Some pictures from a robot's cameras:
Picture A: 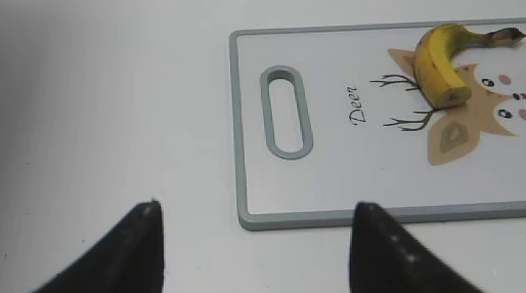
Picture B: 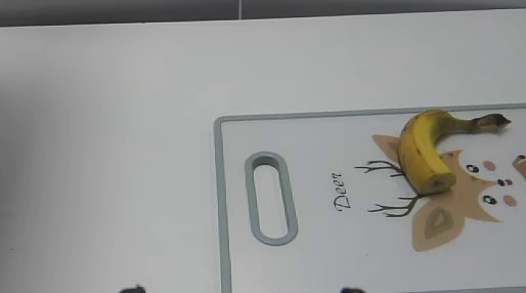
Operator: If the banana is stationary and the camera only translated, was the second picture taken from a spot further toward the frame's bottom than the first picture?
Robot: no
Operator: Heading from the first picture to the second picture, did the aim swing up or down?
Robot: up
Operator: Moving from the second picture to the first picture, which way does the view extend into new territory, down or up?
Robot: down
